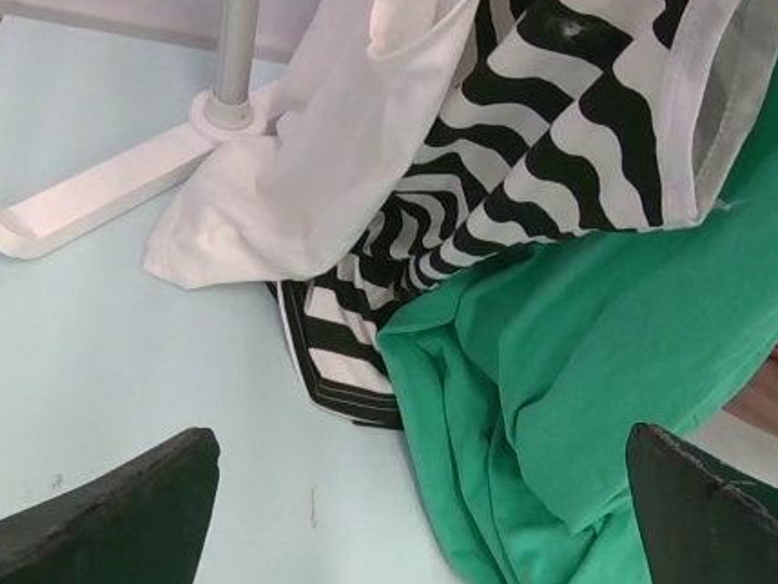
With the camera unmoved, the horizontal direction the fabric at pixel [606, 104] must move in to be centred is left.
Compared with the green garment at pixel [528, 363], the fabric at pixel [606, 104] is, in distance from the camera, closer.
Best lateral move for the gripper to line up with the green garment at pixel [528, 363]: right.
Vertical direction of the fabric at pixel [606, 104] from the green garment at pixel [528, 363] in the frame: up
